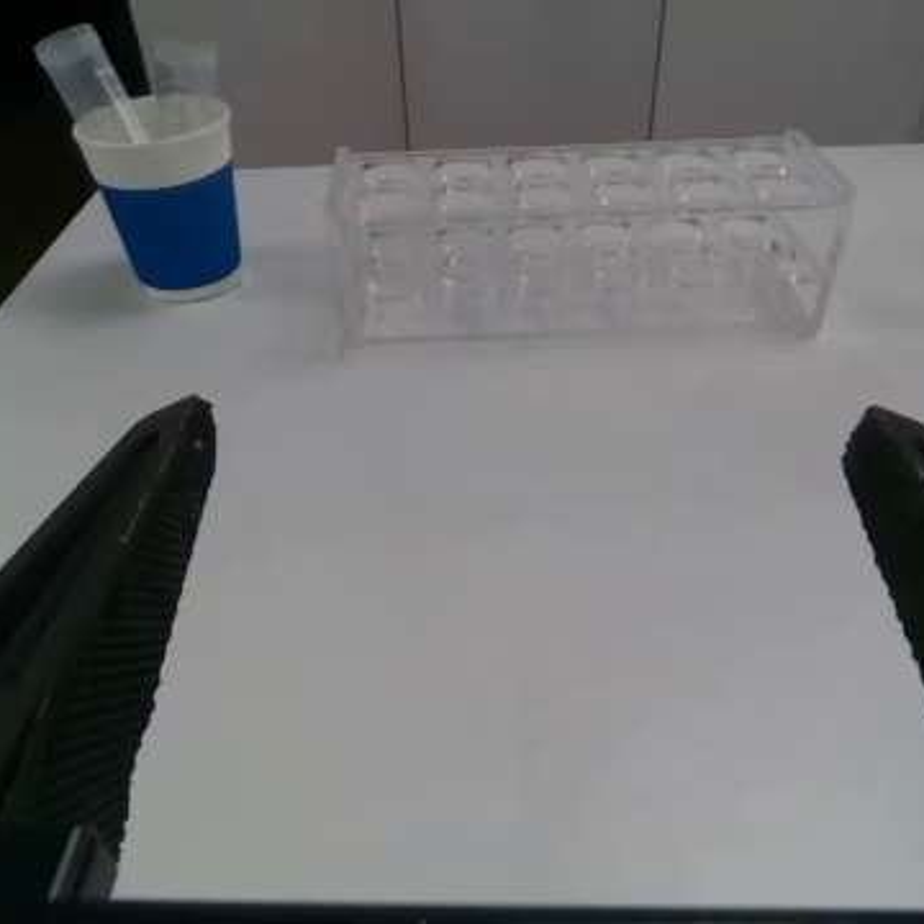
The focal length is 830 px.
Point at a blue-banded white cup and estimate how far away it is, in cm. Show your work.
Pixel: (162, 178)
Opposite edges: (106, 204), (234, 194)
Size in the image = √((234 - 106)² + (204 - 194)²) = 128 px
Real size ≈ 6.4 cm
Depth = focal length · real size / size in the image = 830 · 6.4 / 128 = 41.5 cm
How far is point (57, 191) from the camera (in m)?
2.552
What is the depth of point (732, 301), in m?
0.410
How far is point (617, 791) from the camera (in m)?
0.239
